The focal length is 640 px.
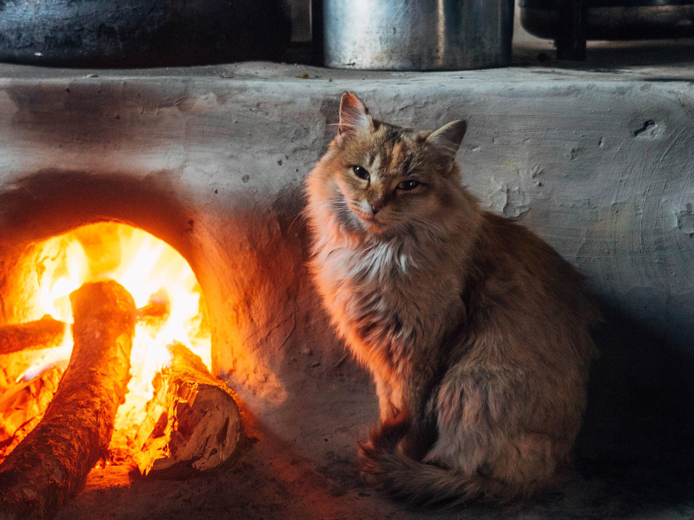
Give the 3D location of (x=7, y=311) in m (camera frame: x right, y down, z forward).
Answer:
(-1.54, 0.23, 2.86)

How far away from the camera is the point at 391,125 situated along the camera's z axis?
205 cm

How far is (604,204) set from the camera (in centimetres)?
226

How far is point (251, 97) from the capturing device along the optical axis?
2.39 metres

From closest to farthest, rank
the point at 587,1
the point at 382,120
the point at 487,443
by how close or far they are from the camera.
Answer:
the point at 487,443
the point at 382,120
the point at 587,1

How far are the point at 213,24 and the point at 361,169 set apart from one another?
129cm

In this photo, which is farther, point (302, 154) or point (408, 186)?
point (302, 154)

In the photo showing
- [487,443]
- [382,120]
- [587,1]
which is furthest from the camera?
[587,1]

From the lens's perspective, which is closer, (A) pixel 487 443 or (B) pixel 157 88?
(A) pixel 487 443

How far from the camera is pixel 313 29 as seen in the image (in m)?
3.03

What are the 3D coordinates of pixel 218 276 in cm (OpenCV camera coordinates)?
(-52, 7, 259)

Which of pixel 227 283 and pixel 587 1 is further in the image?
pixel 587 1

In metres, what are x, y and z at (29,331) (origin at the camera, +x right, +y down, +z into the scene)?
(-1.39, 0.31, 2.77)

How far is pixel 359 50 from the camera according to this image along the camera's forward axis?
2.80m

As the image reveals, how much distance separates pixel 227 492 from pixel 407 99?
1497mm

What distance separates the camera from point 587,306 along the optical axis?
84.7 inches

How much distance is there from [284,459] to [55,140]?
59.6 inches

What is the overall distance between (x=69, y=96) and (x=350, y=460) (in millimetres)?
1721

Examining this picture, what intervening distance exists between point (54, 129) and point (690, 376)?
2.54m

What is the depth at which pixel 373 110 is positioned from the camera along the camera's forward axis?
2351 millimetres

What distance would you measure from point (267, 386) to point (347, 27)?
159 cm

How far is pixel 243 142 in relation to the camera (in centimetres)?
245

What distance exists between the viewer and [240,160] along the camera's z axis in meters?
2.46
